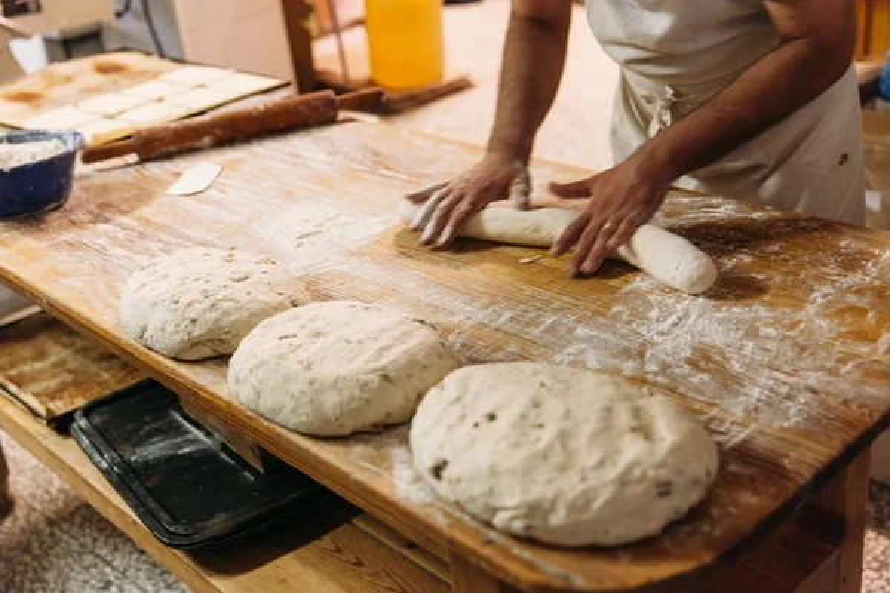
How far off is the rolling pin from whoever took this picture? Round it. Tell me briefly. Roughly 2.3 metres from the viewpoint.
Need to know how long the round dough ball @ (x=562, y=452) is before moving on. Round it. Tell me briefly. 0.3 metres end to end.
